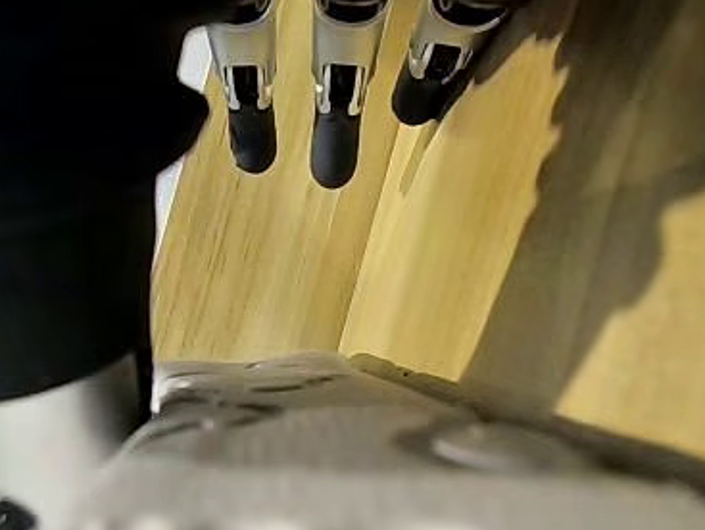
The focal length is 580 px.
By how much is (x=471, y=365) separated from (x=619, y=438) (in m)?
0.040

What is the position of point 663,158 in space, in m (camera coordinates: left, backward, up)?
(-0.033, -0.066, 0.012)

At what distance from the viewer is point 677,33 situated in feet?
0.224

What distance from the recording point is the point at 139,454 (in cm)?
5.1

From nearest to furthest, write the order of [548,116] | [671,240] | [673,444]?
[673,444], [671,240], [548,116]

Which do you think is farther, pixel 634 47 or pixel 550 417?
pixel 634 47

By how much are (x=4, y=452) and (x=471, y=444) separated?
4.0cm

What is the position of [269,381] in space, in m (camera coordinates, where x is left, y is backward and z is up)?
(0.010, -0.070, -0.014)

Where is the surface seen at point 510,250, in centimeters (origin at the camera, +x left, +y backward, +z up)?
(-2.1, -7.9, 0.2)

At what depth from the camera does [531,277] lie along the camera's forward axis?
74 mm

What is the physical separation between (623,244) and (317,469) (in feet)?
0.139

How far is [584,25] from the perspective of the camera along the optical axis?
0.255 feet

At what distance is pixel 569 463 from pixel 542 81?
0.205 feet

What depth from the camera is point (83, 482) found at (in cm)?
5.1

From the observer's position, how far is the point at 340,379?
8.1 cm

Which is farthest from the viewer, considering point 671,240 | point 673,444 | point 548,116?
point 548,116

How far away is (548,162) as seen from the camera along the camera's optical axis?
8.6 cm

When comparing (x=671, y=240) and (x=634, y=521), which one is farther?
(x=671, y=240)

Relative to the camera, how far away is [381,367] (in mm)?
120

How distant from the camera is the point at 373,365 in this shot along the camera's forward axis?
12.5 centimetres

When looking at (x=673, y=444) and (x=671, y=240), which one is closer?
(x=673, y=444)

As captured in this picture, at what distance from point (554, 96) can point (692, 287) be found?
5.0cm

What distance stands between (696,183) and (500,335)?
2.8 cm
